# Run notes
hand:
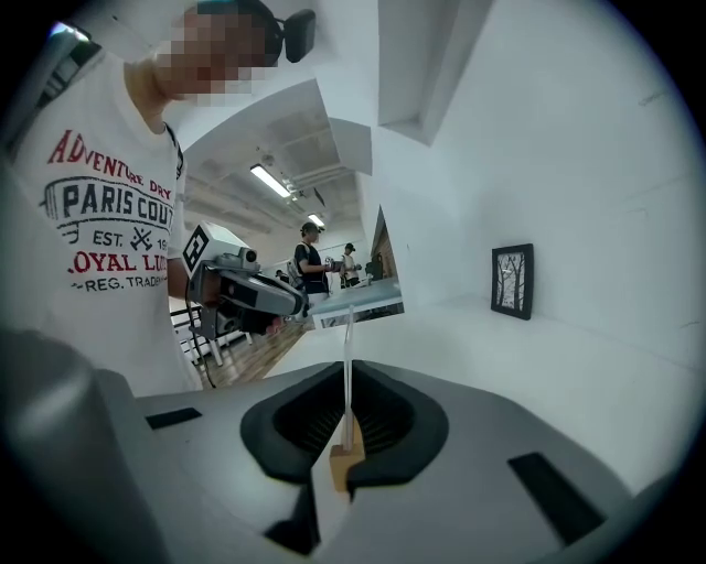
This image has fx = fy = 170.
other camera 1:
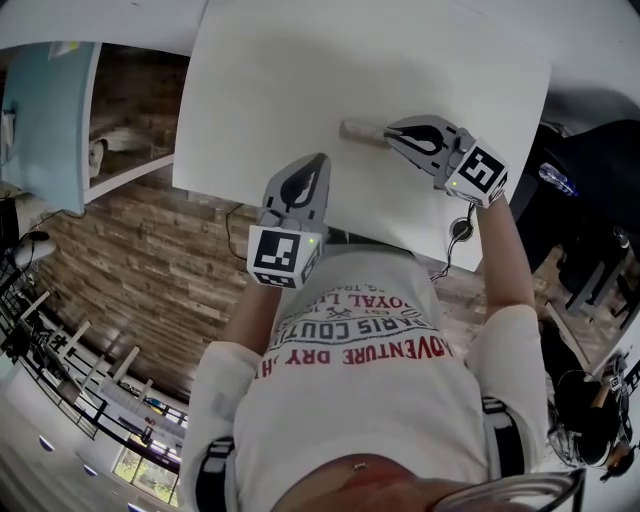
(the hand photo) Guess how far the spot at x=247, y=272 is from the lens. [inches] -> 8.9 inches
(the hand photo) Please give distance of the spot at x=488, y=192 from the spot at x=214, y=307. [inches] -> 23.1 inches
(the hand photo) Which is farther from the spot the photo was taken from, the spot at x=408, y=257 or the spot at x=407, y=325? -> the spot at x=408, y=257
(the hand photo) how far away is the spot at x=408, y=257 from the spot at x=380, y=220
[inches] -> 51.8 inches
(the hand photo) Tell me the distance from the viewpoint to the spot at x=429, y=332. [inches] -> 14.2 inches
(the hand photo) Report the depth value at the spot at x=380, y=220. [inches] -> 68.4 inches
